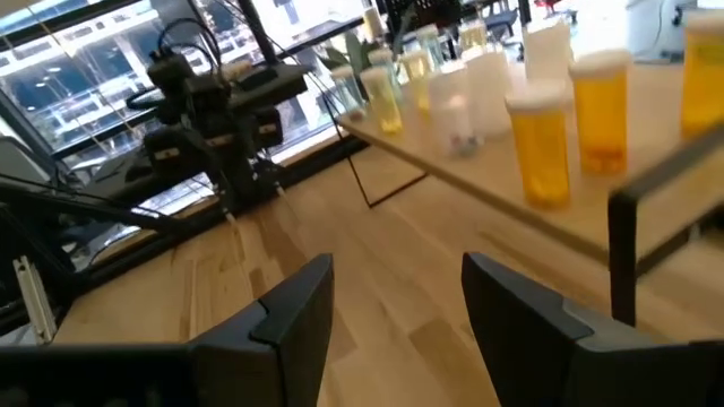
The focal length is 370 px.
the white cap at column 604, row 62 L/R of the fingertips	Right.
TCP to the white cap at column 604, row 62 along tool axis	9.7 cm.
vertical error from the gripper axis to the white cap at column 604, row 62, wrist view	Up: 5.8 cm.
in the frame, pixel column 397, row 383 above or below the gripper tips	Below.
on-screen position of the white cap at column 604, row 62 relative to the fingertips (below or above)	Above.
